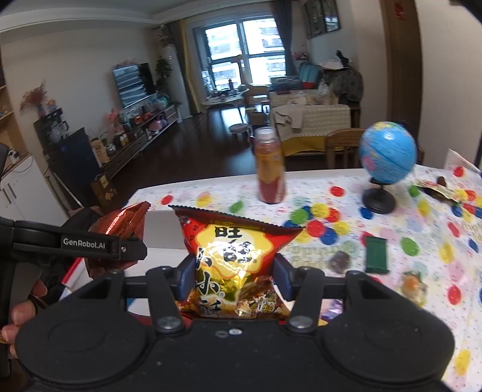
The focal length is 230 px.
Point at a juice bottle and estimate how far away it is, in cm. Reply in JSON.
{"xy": [269, 166], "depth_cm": 50.8}
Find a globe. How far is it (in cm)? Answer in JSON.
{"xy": [386, 153], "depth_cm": 36.7}
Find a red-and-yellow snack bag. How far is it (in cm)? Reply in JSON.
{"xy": [235, 256], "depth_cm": 13.6}
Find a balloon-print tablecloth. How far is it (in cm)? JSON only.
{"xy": [422, 223], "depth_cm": 39.5}
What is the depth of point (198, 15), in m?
3.456
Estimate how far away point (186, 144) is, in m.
3.296
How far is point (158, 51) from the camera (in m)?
3.793
